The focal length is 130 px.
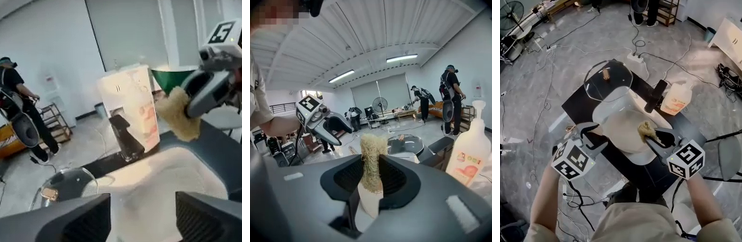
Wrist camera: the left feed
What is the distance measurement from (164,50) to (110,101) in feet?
5.594

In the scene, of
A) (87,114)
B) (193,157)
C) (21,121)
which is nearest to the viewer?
(193,157)

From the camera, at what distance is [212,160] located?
1.182ft

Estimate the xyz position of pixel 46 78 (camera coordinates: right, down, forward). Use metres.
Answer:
(-1.439, -0.804, 2.252)

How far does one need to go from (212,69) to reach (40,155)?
221.6cm

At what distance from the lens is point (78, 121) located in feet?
9.433

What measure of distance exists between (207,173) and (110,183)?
34.0cm

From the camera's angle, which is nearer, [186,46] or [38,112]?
[38,112]

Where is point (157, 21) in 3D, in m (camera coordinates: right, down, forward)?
(0.699, -2.130, 2.248)

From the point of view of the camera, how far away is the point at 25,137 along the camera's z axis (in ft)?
4.985

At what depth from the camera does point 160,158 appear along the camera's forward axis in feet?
1.468

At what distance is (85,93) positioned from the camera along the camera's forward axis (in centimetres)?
266.6

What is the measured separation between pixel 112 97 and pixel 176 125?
2.201m

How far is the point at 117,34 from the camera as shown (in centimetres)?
227.8

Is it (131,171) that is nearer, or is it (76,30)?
(131,171)

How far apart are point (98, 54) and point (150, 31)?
3.910 feet

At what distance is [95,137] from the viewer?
2.134 m

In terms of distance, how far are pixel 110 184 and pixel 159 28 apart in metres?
3.044

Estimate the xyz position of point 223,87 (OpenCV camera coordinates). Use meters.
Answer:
(0.156, -0.055, 0.155)

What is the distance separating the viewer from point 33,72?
2220 millimetres

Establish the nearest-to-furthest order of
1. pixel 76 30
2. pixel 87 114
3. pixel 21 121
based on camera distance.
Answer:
pixel 21 121 < pixel 76 30 < pixel 87 114

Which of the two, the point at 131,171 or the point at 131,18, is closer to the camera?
the point at 131,171

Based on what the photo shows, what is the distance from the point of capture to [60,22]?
1944 mm
